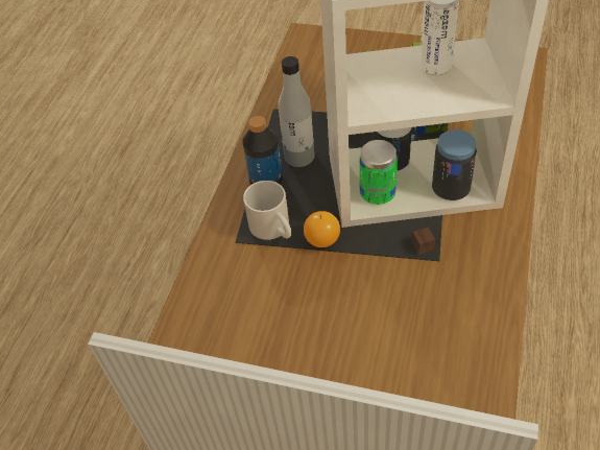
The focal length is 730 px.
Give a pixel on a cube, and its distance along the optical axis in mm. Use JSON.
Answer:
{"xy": [423, 240], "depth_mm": 1245}

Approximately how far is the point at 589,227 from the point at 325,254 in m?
1.221

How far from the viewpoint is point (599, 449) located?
5.741 feet

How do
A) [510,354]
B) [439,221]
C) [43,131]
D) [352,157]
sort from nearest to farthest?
[510,354] < [439,221] < [352,157] < [43,131]

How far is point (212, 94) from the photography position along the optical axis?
269.8 centimetres

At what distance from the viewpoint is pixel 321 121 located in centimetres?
149.8

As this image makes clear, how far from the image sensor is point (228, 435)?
1.147m

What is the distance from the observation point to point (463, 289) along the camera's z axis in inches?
47.76

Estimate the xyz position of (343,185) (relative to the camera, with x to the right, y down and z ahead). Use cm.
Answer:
(7.4, -6.7, 122.9)

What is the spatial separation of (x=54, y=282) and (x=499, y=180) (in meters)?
1.453

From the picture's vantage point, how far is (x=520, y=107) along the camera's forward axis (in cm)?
113.1

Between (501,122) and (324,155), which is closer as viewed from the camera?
(501,122)

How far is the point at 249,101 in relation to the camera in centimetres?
265.6

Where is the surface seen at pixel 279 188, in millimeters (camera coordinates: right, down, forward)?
(-37, -65, 1293)

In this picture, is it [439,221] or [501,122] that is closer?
[501,122]

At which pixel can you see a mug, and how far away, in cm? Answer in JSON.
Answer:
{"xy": [267, 219], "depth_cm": 126.6}

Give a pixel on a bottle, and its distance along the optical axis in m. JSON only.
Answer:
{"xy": [295, 116], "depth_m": 1.318}

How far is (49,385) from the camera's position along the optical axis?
1.969m

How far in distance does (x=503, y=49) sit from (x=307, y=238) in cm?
44.8

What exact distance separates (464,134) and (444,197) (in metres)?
0.124
